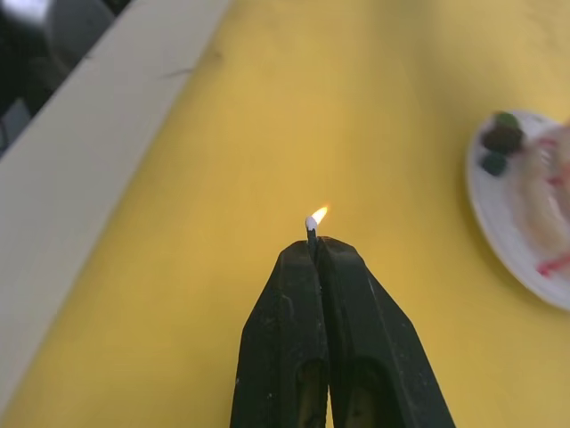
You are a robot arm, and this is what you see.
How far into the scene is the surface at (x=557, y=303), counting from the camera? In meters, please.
Close to 0.172 meters.
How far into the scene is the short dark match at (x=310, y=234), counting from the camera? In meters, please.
Close to 0.101 meters.
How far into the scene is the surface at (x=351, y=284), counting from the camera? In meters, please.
Close to 0.071 meters.
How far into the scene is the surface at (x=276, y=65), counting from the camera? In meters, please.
Close to 0.185 meters.
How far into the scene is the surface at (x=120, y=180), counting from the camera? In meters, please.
Close to 0.154 meters.
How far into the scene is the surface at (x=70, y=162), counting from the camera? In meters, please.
Close to 0.153 meters.
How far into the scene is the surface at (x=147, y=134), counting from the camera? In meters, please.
Somewhere near 0.165 meters.
